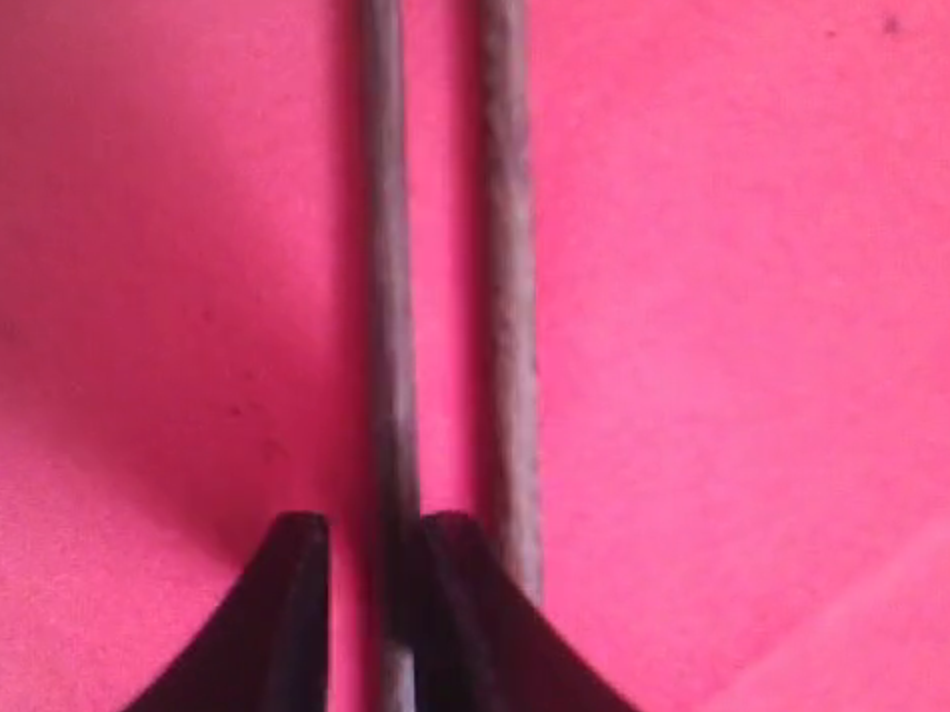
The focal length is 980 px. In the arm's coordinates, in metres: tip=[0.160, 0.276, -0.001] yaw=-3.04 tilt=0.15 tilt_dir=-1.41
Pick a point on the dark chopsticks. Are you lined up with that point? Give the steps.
Dark chopsticks: at (379, 171)
Where the gripper would land: (363, 509)
Offset right in the picture ≈ 0.001 m
Offset up in the picture ≈ 0.047 m
Picture right, in the arm's axes = (cos(yaw), sin(yaw)) = (cos(-3.04), sin(-3.04)) = (-0.995, -0.101)
Picture up, in the arm's axes = (-sin(yaw), cos(yaw)) = (0.101, -0.995)
Move = offset right × picture right + offset up × picture up = 0.001 × (-0.995, -0.101) + 0.047 × (0.101, -0.995) = (0.004, -0.047) m
Goal = tip + move = (0.160, 0.276) + (0.004, -0.047) = (0.164, 0.229) m
Distance to move = √(0.004² + (-0.047)²) = 0.047 m
Lined up (within 0.02 m)? 0.047 ≥ 0.02, so no
